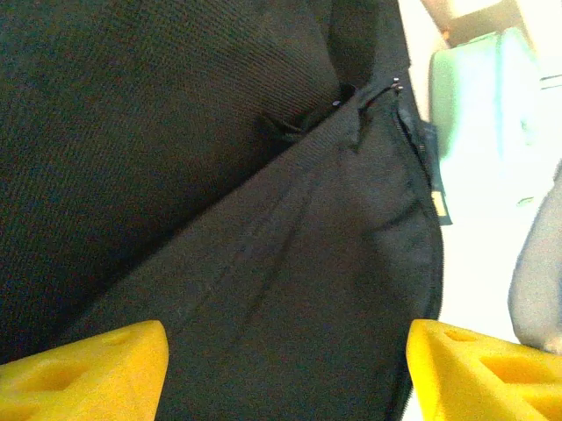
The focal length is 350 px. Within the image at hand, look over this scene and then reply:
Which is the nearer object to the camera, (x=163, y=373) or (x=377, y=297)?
(x=163, y=373)

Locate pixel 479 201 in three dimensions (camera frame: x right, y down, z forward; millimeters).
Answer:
(245, -9, 424)

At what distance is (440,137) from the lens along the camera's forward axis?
0.444 metres

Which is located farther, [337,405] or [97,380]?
[337,405]

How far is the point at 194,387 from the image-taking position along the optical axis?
143 millimetres

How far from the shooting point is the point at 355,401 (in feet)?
0.713

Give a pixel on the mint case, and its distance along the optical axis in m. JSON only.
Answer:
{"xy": [474, 105], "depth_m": 0.412}

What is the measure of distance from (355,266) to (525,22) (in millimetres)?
520

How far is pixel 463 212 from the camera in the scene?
1.483 ft

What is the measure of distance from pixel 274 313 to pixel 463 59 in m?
0.411

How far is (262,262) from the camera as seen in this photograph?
0.171 metres

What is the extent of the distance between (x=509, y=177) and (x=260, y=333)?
0.370 metres

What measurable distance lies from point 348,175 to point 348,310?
0.086 meters

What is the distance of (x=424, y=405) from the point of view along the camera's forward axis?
0.085m

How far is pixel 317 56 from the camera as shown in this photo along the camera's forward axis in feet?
0.454

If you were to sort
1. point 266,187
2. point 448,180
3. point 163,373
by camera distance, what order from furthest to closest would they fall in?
point 448,180 → point 266,187 → point 163,373

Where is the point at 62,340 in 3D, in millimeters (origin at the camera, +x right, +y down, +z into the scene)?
(-59, 36, 92)

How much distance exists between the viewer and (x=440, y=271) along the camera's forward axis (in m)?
0.268
